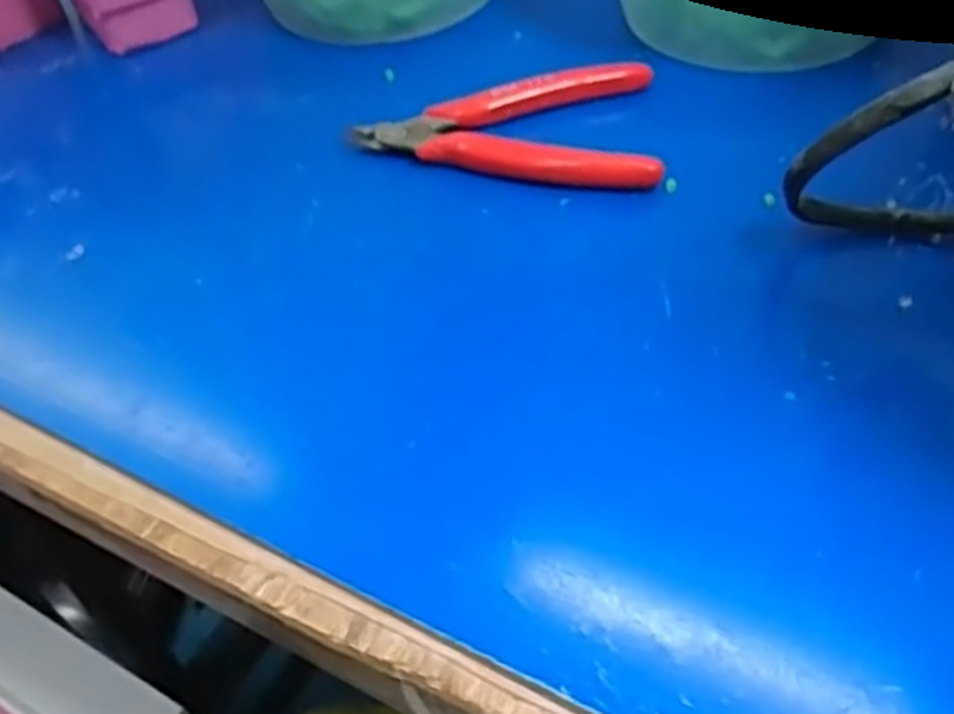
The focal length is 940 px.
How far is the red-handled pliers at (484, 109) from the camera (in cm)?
37.9
